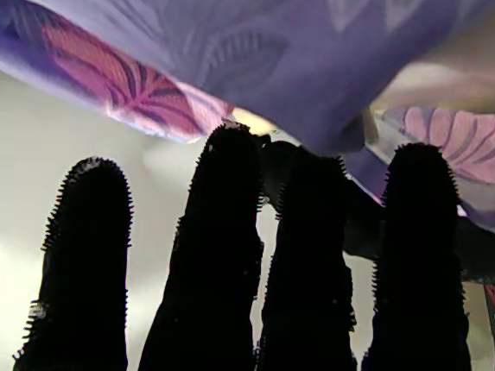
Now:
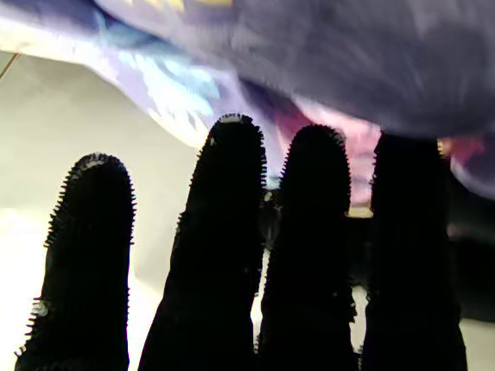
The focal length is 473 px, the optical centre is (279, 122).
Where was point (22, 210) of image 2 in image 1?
out of view
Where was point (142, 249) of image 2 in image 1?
hidden
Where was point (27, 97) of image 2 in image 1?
out of view
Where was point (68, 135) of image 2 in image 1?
out of view
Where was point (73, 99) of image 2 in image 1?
out of view
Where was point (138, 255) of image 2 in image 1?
hidden
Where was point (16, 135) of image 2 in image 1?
out of view
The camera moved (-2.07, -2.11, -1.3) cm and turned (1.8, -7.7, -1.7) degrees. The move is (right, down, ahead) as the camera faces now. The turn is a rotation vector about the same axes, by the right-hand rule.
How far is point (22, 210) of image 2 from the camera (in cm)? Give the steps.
Same point in image 1: out of view, so can't triangulate
Estimated depth ≈ 60.6 cm
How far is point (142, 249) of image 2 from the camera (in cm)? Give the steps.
Same point in image 1: hidden, so can't triangulate
Estimated depth ≈ 69.3 cm
